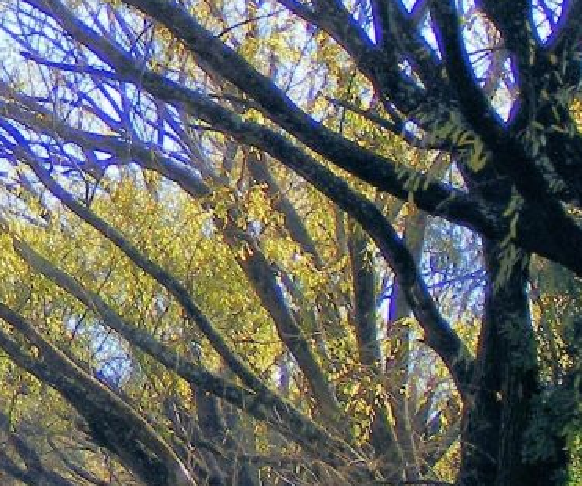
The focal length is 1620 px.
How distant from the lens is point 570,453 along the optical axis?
46.1 ft

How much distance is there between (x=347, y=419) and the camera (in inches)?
631

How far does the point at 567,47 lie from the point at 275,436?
21.7ft

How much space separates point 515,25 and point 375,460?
663 centimetres

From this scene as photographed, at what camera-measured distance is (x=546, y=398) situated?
44.3 ft

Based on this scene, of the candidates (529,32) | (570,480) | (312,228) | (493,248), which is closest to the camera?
(529,32)

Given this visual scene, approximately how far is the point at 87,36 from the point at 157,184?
190 inches

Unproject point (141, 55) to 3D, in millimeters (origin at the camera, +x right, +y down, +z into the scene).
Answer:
(-1291, -1626, 14081)

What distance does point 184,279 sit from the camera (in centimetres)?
1707

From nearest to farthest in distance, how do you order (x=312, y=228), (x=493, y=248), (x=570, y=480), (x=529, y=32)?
(x=529, y=32), (x=493, y=248), (x=570, y=480), (x=312, y=228)

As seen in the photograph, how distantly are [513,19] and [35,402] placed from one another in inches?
587

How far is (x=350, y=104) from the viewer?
41.6 ft

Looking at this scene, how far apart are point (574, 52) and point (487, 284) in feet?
8.27

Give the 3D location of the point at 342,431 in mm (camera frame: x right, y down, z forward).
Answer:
(507, 1860, 16038)

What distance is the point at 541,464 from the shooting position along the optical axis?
14.2 m

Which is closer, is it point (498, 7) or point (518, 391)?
point (498, 7)

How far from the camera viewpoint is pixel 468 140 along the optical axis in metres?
10.6

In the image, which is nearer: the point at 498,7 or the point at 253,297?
the point at 498,7

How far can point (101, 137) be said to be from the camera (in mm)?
15739

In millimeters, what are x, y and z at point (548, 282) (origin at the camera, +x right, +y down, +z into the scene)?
(2144, 340, 13888)

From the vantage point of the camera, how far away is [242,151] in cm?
1660

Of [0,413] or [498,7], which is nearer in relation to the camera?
[498,7]

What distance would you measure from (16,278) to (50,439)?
6.74 metres
